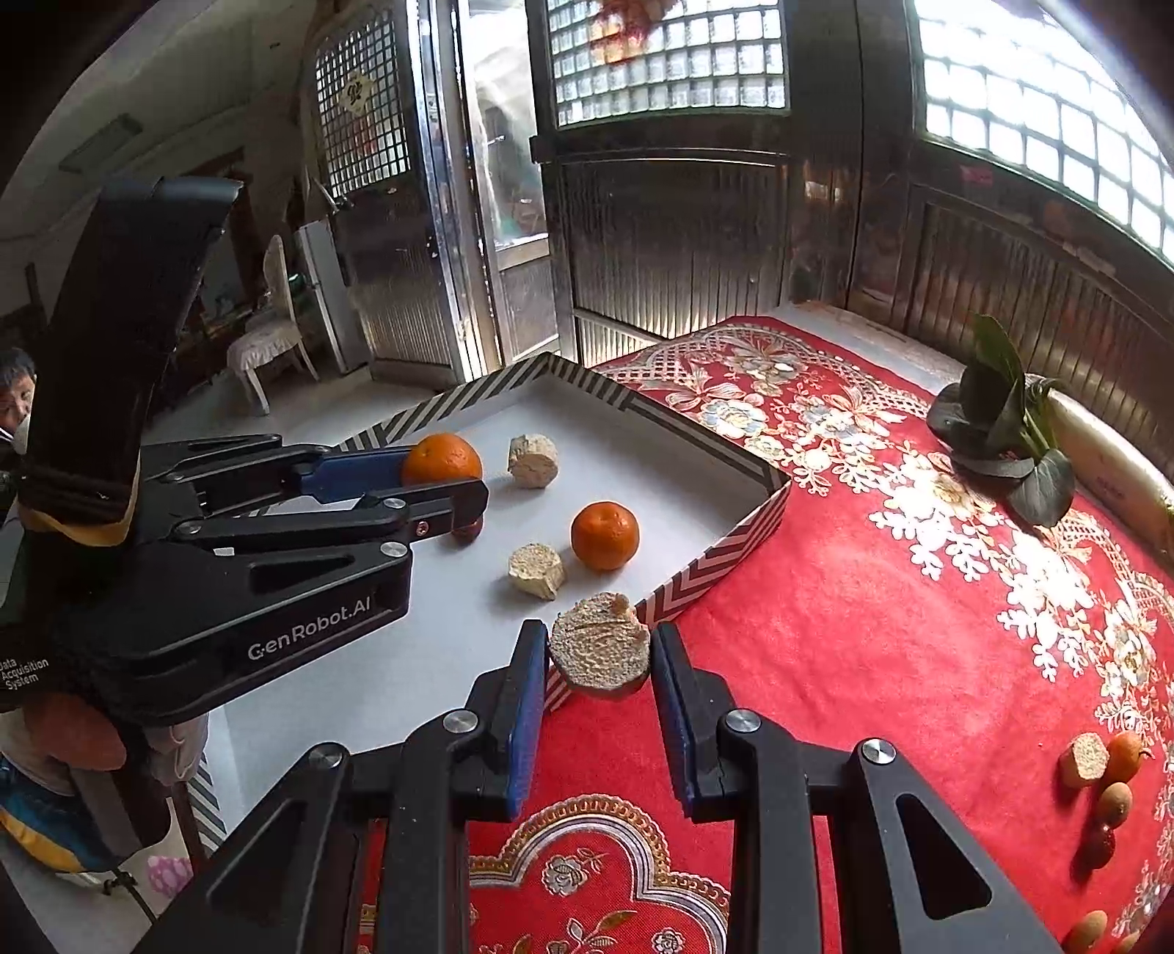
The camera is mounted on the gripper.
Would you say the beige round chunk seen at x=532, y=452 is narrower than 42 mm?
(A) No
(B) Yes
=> B
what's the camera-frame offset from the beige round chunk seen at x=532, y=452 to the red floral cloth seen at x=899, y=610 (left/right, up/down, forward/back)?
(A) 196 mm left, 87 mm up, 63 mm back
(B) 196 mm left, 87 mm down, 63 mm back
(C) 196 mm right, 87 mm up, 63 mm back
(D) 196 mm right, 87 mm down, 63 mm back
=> D
